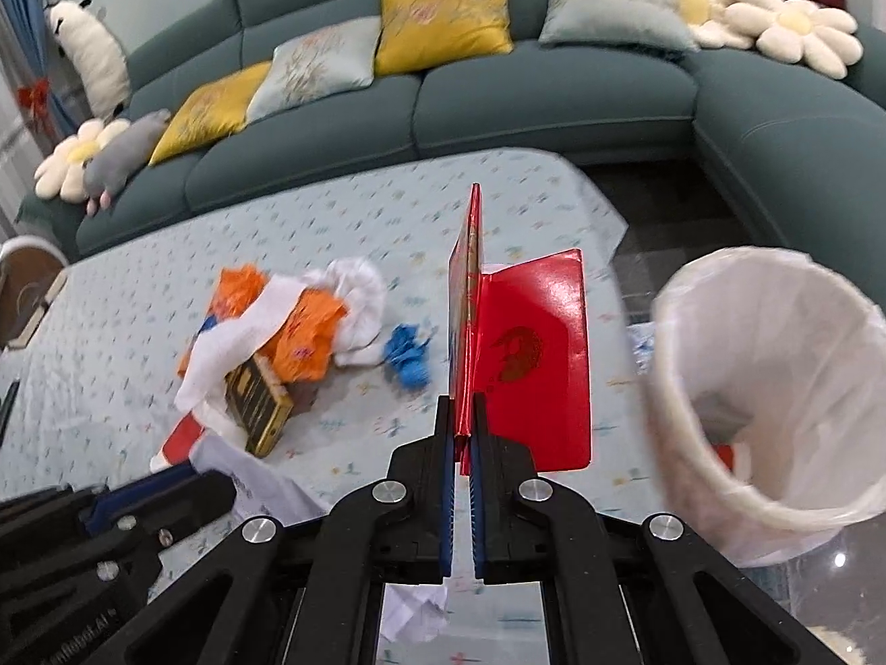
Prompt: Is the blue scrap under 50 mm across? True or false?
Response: true

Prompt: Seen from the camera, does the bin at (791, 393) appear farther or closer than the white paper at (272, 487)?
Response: farther

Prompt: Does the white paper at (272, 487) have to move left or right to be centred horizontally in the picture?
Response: right

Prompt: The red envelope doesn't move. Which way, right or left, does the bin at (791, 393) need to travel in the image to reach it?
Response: left

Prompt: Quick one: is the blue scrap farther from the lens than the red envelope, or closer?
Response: farther

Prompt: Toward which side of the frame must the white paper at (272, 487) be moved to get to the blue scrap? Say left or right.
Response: right

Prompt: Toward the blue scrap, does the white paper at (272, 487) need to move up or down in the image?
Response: up

